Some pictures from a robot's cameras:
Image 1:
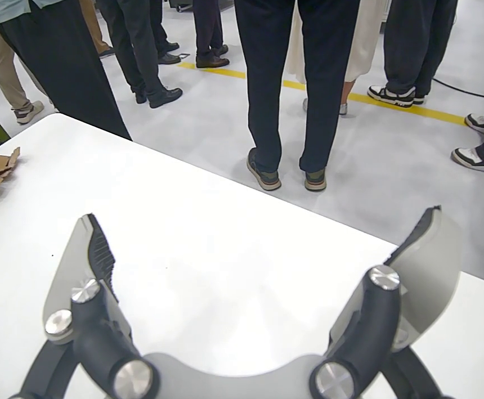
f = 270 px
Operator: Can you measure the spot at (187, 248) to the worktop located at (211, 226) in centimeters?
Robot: 4.5 cm
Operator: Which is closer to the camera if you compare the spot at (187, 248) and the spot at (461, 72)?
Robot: The spot at (187, 248)
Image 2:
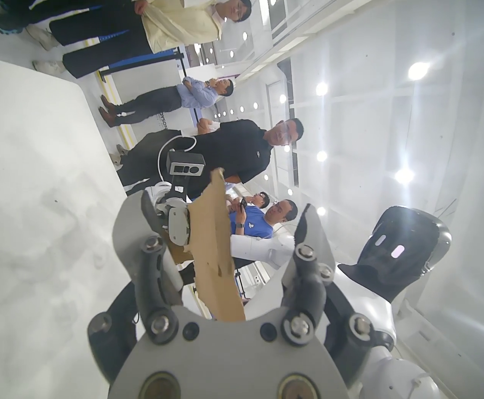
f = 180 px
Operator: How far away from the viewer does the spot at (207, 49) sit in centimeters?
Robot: 492.7 cm
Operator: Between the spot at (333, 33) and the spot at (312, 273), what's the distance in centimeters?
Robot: 417.9 cm
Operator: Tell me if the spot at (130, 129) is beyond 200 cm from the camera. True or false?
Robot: True
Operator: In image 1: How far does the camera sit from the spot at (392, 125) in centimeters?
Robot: 149.2 cm
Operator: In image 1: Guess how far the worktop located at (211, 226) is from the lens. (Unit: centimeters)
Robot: 39.5 cm
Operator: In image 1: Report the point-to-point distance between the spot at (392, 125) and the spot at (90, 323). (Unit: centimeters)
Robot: 174.7 cm
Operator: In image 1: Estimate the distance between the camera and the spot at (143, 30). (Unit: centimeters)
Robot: 141.0 cm
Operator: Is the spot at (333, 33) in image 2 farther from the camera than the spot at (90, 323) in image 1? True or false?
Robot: True
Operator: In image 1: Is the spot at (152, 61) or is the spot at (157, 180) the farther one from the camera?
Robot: The spot at (152, 61)
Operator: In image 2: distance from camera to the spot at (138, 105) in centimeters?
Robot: 212.8 cm
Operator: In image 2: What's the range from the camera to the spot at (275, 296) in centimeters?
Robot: 49.7 cm
